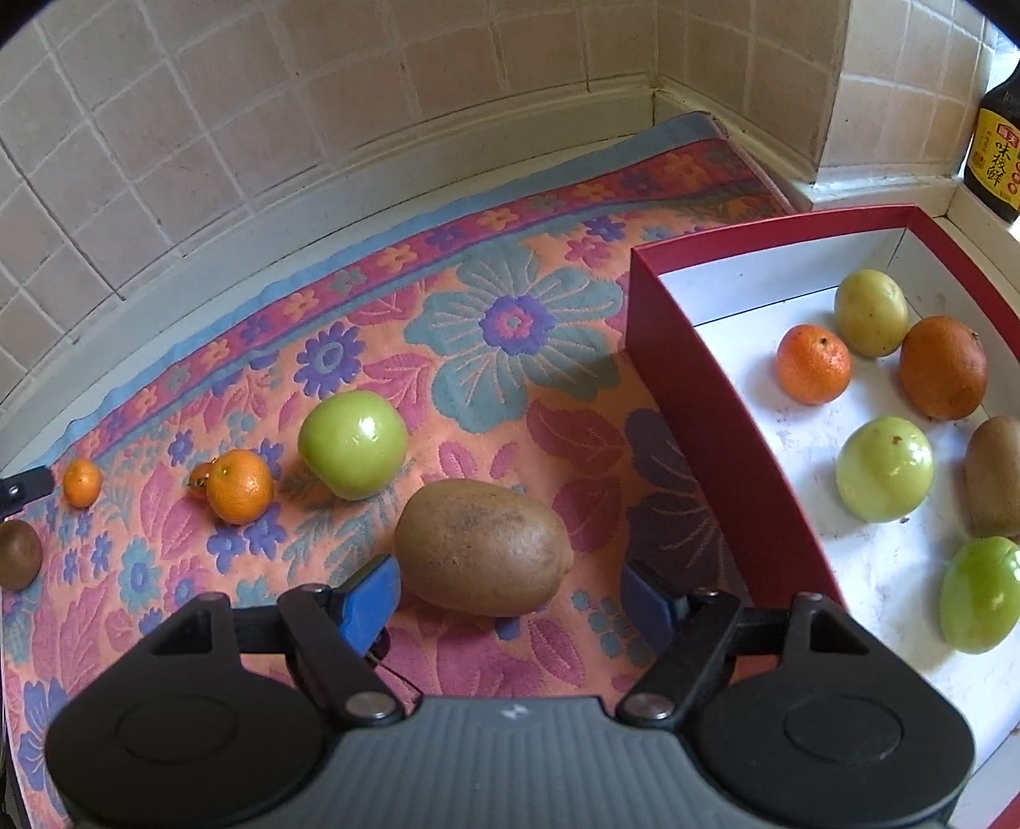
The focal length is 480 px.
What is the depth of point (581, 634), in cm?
18.4
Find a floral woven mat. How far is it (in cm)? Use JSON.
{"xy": [510, 331], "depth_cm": 26.1}
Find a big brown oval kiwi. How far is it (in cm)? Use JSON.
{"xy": [482, 547], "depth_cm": 15.9}
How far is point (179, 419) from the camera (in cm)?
27.5
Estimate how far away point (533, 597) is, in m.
0.164
